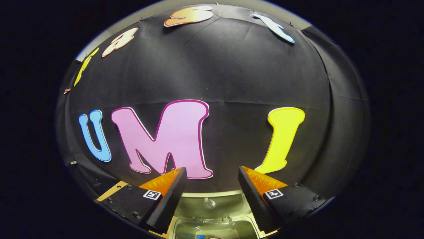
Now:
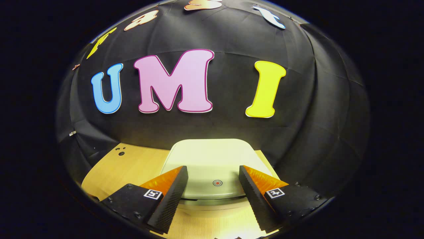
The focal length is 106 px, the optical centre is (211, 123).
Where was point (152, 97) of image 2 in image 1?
[141, 160]
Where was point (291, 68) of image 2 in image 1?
[310, 107]
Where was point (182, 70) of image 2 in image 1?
[167, 134]
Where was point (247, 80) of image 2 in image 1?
[256, 140]
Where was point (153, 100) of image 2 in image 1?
[142, 163]
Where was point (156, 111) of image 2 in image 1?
[149, 172]
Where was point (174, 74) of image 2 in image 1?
[159, 139]
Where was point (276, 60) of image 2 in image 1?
[294, 100]
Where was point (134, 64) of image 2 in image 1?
[112, 116]
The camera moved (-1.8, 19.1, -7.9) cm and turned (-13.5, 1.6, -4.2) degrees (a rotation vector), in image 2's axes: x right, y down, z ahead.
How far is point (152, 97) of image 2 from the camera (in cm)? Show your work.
In image 1: (141, 160)
Lens distortion: too large to triangulate
Estimated depth ≈ 40.6 cm
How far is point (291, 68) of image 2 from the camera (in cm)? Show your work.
In image 1: (310, 107)
Lens distortion: too large to triangulate
Estimated depth ≈ 33.3 cm
